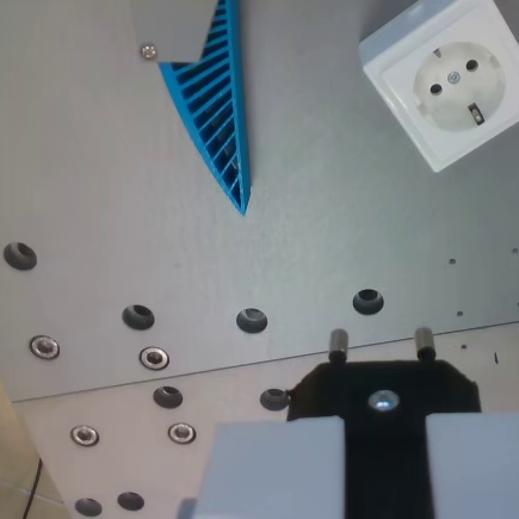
Along the image's horizontal, which way should someone push the blue ribbed triangular bracket near <207, 86> to move it toward the white socket near <445, 65>, left or right?
A. left B. right
Answer: B
Which direction, right or left, must x grow across the image so that the blue ribbed triangular bracket near <207, 86> gets a smaller x than the white socket near <445, 65>?
A. left B. right
Answer: B
